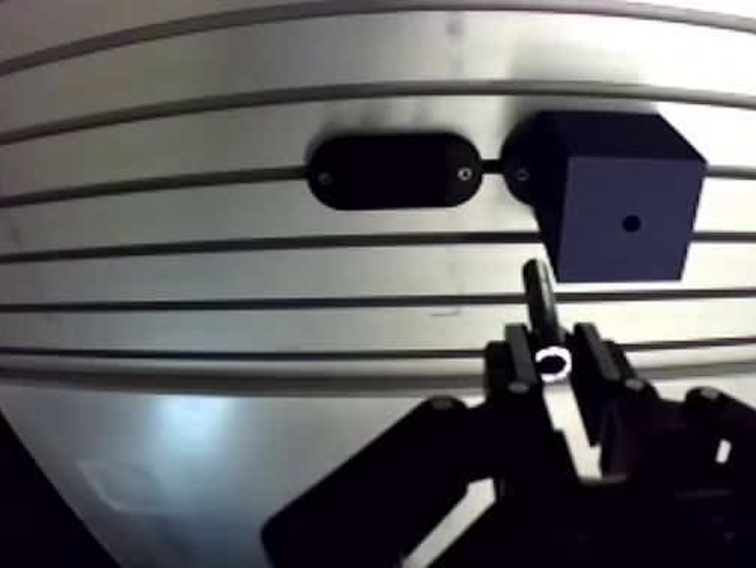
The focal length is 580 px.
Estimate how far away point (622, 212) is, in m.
0.284
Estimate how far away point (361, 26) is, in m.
0.291
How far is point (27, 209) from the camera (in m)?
0.344
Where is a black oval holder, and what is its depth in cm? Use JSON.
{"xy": [391, 171], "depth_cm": 32.6}
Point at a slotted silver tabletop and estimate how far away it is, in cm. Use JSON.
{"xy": [189, 280], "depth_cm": 38.6}
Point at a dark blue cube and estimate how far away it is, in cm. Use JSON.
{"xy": [625, 197], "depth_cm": 27.9}
